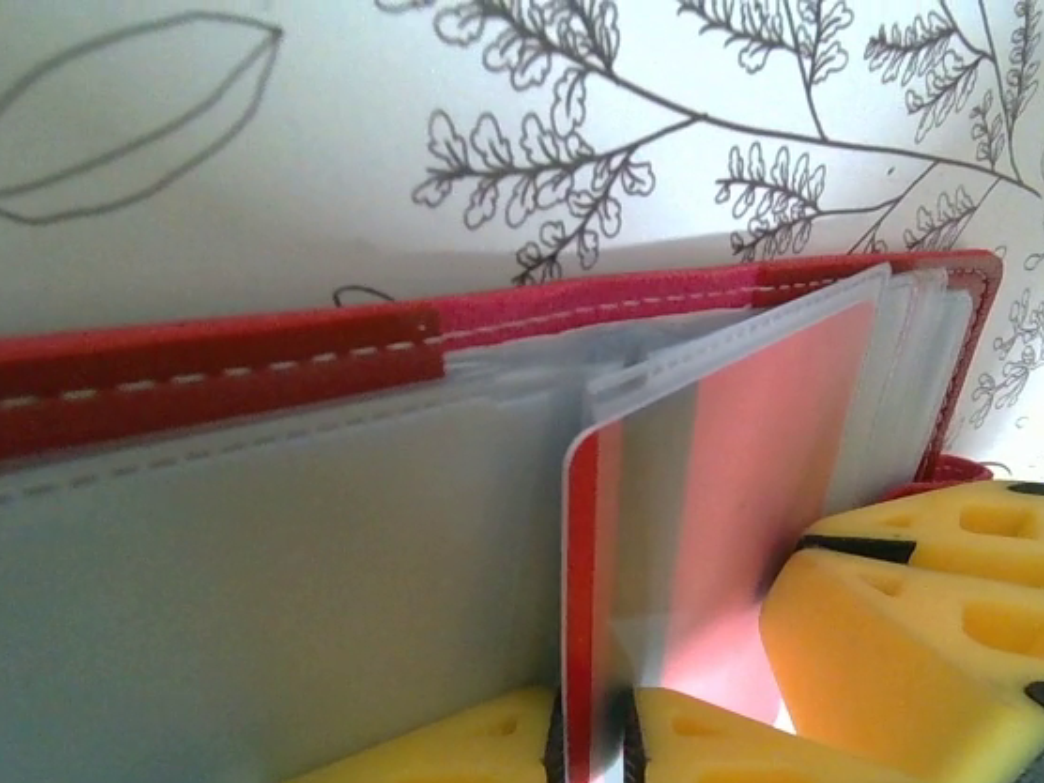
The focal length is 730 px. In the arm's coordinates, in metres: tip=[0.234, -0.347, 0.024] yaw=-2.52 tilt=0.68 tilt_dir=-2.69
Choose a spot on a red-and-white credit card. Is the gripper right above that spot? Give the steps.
Red-and-white credit card: pixel (725, 489)
Spot straight below the gripper: (595, 719)
Error right in the picture ~ 0.021 m
Error up in the picture ~ 0.027 m
Picture right, in the arm's axes = (cos(yaw), sin(yaw)) = (cos(-2.52), sin(-2.52)) = (-0.813, -0.582)
Picture up, in the arm's axes = (-sin(yaw), cos(yaw)) = (0.582, -0.813)
Move = error right * picture right + error up * picture up = 0.021 * (-0.813, -0.582) + 0.027 * (0.582, -0.813) = (-0.001, -0.034) m
Goal = tip + move = (0.234, -0.347) + (-0.001, -0.034) = (0.233, -0.381) m
Length of the move = sqrt((-0.001)**2 + (-0.034)**2) = 0.034 m
Lined up (within 0.02 m)? 0.034 >= 0.02, so no
